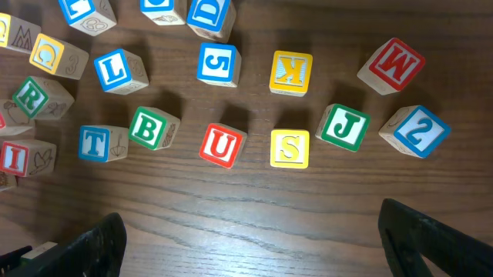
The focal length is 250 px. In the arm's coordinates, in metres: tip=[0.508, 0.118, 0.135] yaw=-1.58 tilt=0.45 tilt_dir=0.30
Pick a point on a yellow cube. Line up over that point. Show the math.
Yellow cube: at (290, 141)
Going straight down, the gripper lands at: (266, 175)
Offset right in the picture ≈ 0.021 m
Offset up in the picture ≈ 0.032 m
Picture right, in the arm's axes = (cos(yaw), sin(yaw)) = (cos(-1.58), sin(-1.58)) = (-0.009, -1.000)
Picture up, in the arm's axes = (-sin(yaw), cos(yaw)) = (1.000, -0.009)
Move = offset right * picture right + offset up * picture up = 0.021 * (-0.009, -1.000) + 0.032 * (1.000, -0.009) = (0.032, -0.021) m
Goal = tip + move = (0.508, 0.118) + (0.032, -0.021) = (0.540, 0.097) m
Distance to move = sqrt(0.032^2 + (-0.021)^2) = 0.038 m
Lined up already (within 0.02 m)? 0.038 >= 0.02, so no
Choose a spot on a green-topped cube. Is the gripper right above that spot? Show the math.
Green-topped cube: at (155, 125)
Going straight down, the gripper lands at: (266, 175)
Offset right in the picture ≈ -0.093 m
Offset up in the picture ≈ 0.044 m
Picture right, in the arm's axes = (cos(yaw), sin(yaw)) = (cos(-1.58), sin(-1.58)) = (-0.009, -1.000)
Picture up, in the arm's axes = (-sin(yaw), cos(yaw)) = (1.000, -0.009)
Move = offset right * picture right + offset up * picture up = -0.093 * (-0.009, -1.000) + 0.044 * (1.000, -0.009) = (0.045, 0.093) m
Goal = tip + move = (0.508, 0.118) + (0.045, 0.093) = (0.553, 0.211) m
Distance to move = sqrt(0.045^2 + 0.093^2) = 0.103 m
Lined up (within 0.02 m)? 0.103 >= 0.02, so no
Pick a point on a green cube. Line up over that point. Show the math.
Green cube: at (343, 127)
Going straight down, the gripper lands at: (266, 175)
Offset right in the picture ≈ 0.061 m
Offset up in the picture ≈ 0.043 m
Picture right, in the arm's axes = (cos(yaw), sin(yaw)) = (cos(-1.58), sin(-1.58)) = (-0.009, -1.000)
Picture up, in the arm's axes = (-sin(yaw), cos(yaw)) = (1.000, -0.009)
Move = offset right * picture right + offset up * picture up = 0.061 * (-0.009, -1.000) + 0.043 * (1.000, -0.009) = (0.042, -0.061) m
Goal = tip + move = (0.508, 0.118) + (0.042, -0.061) = (0.550, 0.057) m
Distance to move = sqrt(0.042^2 + (-0.061)^2) = 0.074 m
Lined up already (within 0.02 m)? 0.074 >= 0.02, so no
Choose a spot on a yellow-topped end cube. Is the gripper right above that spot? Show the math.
Yellow-topped end cube: at (47, 53)
Going straight down, the gripper lands at: (266, 175)
Offset right in the picture ≈ -0.198 m
Offset up in the picture ≈ 0.110 m
Picture right, in the arm's axes = (cos(yaw), sin(yaw)) = (cos(-1.58), sin(-1.58)) = (-0.009, -1.000)
Picture up, in the arm's axes = (-sin(yaw), cos(yaw)) = (1.000, -0.009)
Move = offset right * picture right + offset up * picture up = -0.198 * (-0.009, -1.000) + 0.110 * (1.000, -0.009) = (0.112, 0.197) m
Goal = tip + move = (0.508, 0.118) + (0.112, 0.197) = (0.620, 0.315) m
Distance to move = sqrt(0.112^2 + 0.197^2) = 0.227 m
Lined up (within 0.02 m)? 0.227 >= 0.02, so no
